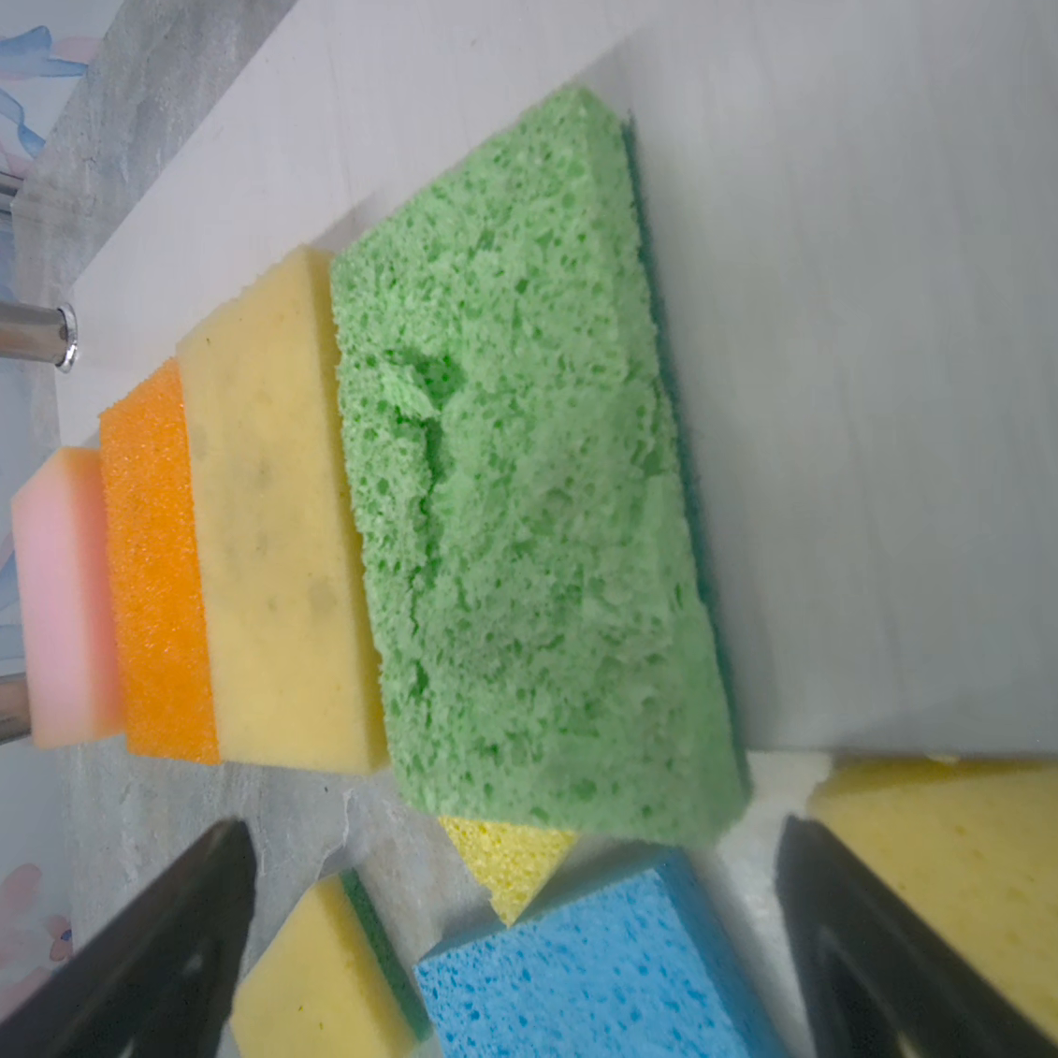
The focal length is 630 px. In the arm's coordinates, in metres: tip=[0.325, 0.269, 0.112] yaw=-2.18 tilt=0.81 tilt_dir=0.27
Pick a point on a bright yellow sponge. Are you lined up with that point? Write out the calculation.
Bright yellow sponge: pixel (510, 853)
Where the gripper would land if lowered vertically: (594, 812)
Gap right in the image ≈ -0.075 m
Gap up in the image ≈ -0.057 m
Image right, in the arm's axes = (cos(yaw), sin(yaw)) = (cos(-2.18), sin(-2.18)) = (-0.572, -0.820)
Image up, in the arm's axes = (-sin(yaw), cos(yaw)) = (0.820, -0.572)
Move = gap right × image right + gap up × image up = -0.075 × (-0.572, -0.820) + (-0.057) × (0.820, -0.572) = (-0.004, 0.094) m
Goal = tip + move = (0.325, 0.269) + (-0.004, 0.094) = (0.321, 0.363) m
Distance to move = √((-0.004)² + 0.094²) = 0.094 m
Lined up (within 0.02 m)? 0.094 ≥ 0.02, so no
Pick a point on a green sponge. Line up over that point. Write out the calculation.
Green sponge: pixel (554, 693)
Where the gripper would land if lowered vertically: (594, 812)
Gap right in the image ≈ -0.008 m
Gap up in the image ≈ 0.017 m
Image right, in the arm's axes = (cos(yaw), sin(yaw)) = (cos(-2.18), sin(-2.18)) = (-0.572, -0.820)
Image up, in the arm's axes = (-sin(yaw), cos(yaw)) = (0.820, -0.572)
Move = gap right × image right + gap up × image up = -0.008 × (-0.572, -0.820) + 0.017 × (0.820, -0.572) = (0.019, -0.003) m
Goal = tip + move = (0.325, 0.269) + (0.019, -0.003) = (0.344, 0.266) m
Distance to move = √(0.019² + (-0.003)²) = 0.019 m
Already lined up (within 0.02 m)? 0.019 < 0.02, so yes
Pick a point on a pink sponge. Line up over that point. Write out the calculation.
Pink sponge: pixel (61, 517)
Where the gripper would land if lowered vertically: (594, 812)
Gap right in the image ≈ -0.225 m
Gap up in the image ≈ 0.044 m
Image right, in the arm's axes = (cos(yaw), sin(yaw)) = (cos(-2.18), sin(-2.18)) = (-0.572, -0.820)
Image up, in the arm's axes = (-sin(yaw), cos(yaw)) = (0.820, -0.572)
Move = gap right × image right + gap up × image up = -0.225 × (-0.572, -0.820) + 0.044 × (0.820, -0.572) = (0.165, 0.159) m
Goal = tip + move = (0.325, 0.269) + (0.165, 0.159) = (0.490, 0.428) m
Distance to move = √(0.165² + 0.159²) = 0.229 m
Already lined up (within 0.02 m)? 0.229 ≥ 0.02, so no
